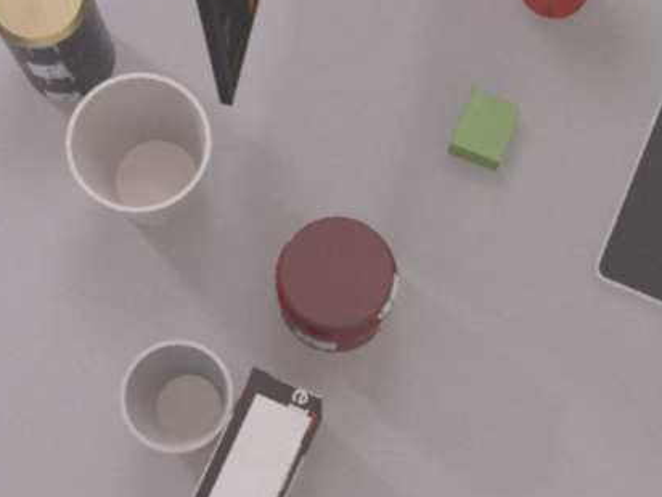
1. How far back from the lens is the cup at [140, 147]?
Around 0.969 m.
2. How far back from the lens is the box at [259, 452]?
Around 0.768 m.
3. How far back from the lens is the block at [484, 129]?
Around 0.951 m.
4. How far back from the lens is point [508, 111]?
Around 0.954 m.
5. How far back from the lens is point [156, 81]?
Around 0.879 m.
